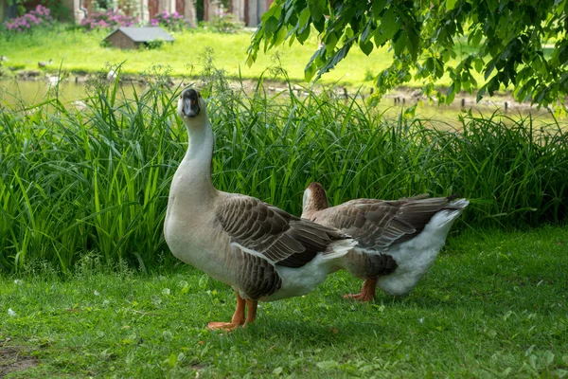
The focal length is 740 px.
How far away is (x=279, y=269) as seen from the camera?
472 centimetres

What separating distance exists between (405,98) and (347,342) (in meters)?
20.4

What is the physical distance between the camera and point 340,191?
756 cm

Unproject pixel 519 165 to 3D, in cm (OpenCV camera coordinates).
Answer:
(270, -28, 855)

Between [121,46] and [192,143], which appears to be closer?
[192,143]

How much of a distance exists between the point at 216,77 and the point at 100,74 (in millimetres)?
1241

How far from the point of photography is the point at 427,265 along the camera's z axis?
5543mm

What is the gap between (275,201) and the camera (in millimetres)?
7242

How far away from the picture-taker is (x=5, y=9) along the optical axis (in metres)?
40.1

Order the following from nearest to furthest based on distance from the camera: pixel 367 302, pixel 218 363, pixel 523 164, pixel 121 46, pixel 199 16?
pixel 218 363, pixel 367 302, pixel 523 164, pixel 121 46, pixel 199 16

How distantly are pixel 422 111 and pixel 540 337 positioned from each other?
14669 millimetres

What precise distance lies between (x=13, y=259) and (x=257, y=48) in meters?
2.90

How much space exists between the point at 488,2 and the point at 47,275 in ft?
13.7

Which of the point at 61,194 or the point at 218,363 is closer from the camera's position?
the point at 218,363

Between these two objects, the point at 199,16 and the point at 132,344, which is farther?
the point at 199,16

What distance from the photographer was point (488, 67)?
7305mm

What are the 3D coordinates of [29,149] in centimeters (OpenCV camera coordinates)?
(-247, -39, 722)

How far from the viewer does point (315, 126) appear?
8.05 m

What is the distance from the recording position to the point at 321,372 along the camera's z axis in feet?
13.2

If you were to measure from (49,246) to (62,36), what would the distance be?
104ft

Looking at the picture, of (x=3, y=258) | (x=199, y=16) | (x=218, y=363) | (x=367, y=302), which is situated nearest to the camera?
(x=218, y=363)

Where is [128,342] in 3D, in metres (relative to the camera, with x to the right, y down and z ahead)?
(-0.97, 0.95, 4.61)

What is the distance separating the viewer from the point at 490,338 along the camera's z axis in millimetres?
4582
